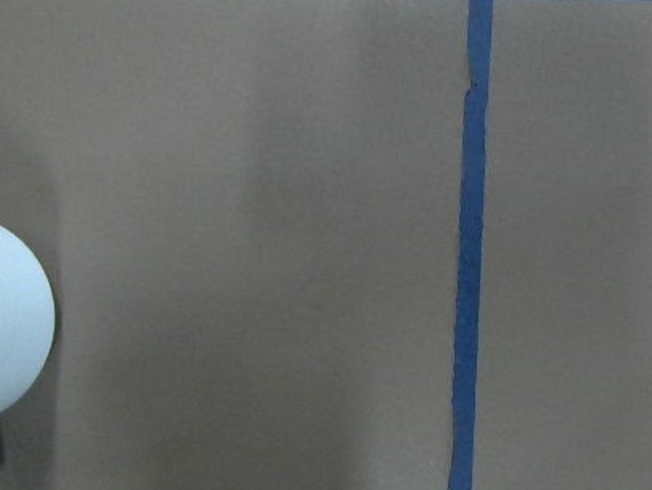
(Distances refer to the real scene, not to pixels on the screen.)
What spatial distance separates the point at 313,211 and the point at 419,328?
0.07 meters

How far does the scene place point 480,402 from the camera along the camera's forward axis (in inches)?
12.18

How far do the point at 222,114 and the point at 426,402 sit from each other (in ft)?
0.49

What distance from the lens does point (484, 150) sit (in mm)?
304

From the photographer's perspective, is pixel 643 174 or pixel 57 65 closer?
pixel 643 174

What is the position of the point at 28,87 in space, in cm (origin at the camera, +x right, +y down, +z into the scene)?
(-12.7, -6.8, 32.7)

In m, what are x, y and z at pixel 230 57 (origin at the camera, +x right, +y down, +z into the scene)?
(-0.040, -0.080, 0.316)

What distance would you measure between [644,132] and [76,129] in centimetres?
24.0

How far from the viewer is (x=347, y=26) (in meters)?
0.31

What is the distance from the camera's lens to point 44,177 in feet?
1.08

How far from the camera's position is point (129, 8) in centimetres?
32.0

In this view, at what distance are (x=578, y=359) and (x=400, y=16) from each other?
0.529 ft

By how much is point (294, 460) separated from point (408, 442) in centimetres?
4.8

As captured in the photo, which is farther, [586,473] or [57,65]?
[57,65]

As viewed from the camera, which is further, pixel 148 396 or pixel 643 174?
pixel 148 396

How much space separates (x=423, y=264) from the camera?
0.31 m

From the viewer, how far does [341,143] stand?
0.31 metres

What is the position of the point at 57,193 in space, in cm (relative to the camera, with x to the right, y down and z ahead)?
(-11.4, -2.2, 32.8)

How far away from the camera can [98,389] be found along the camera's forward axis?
1.082 feet

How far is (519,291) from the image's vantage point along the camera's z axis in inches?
12.01

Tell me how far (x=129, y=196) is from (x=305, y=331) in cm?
9.4
